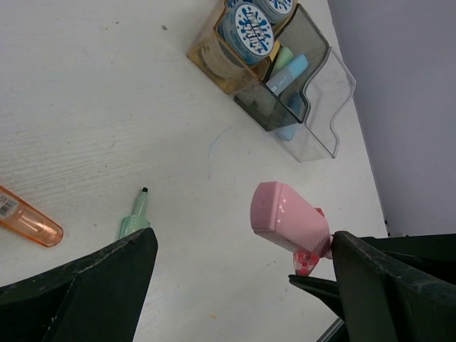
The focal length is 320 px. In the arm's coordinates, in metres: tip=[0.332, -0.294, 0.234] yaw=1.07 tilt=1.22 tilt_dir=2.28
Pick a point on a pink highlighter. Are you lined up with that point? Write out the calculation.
Pink highlighter: at (285, 219)
Going straight down, the gripper lands at: (92, 248)
Error right in the image ≈ -0.009 m (measured in the arm's xy plane; from this camera angle, the point appears right of the landing spot)
Error up in the image ≈ 0.004 m
Image right, in the arm's axes = (cos(yaw), sin(yaw)) = (cos(1.07), sin(1.07)) = (0.480, 0.877)
Image up, in the arm's axes = (-sin(yaw), cos(yaw)) = (-0.877, 0.480)
Move = error right * image right + error up * image up = -0.009 * (0.480, 0.877) + 0.004 * (-0.877, 0.480) = (-0.008, -0.006) m
Target = tip + move = (0.332, -0.294) + (-0.008, -0.006) = (0.324, -0.300) m
Distance to move = sqrt((-0.008)^2 + (-0.006)^2) = 0.010 m
Lined up (within 0.02 m)? 0.010 < 0.02, so yes
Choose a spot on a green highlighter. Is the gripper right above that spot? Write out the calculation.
Green highlighter: at (137, 221)
Going straight down, the gripper lands at: (92, 248)
Error right in the image ≈ 0.036 m
Error up in the image ≈ 0.028 m
Image right, in the arm's axes = (cos(yaw), sin(yaw)) = (cos(1.07), sin(1.07)) = (0.480, 0.877)
Image up, in the arm's axes = (-sin(yaw), cos(yaw)) = (-0.877, 0.480)
Move = error right * image right + error up * image up = 0.036 * (0.480, 0.877) + 0.028 * (-0.877, 0.480) = (-0.007, 0.045) m
Target = tip + move = (0.332, -0.294) + (-0.007, 0.045) = (0.325, -0.249) m
Distance to move = sqrt((-0.007)^2 + 0.045^2) = 0.046 m
Lined up (within 0.02 m)? 0.046 >= 0.02, so no
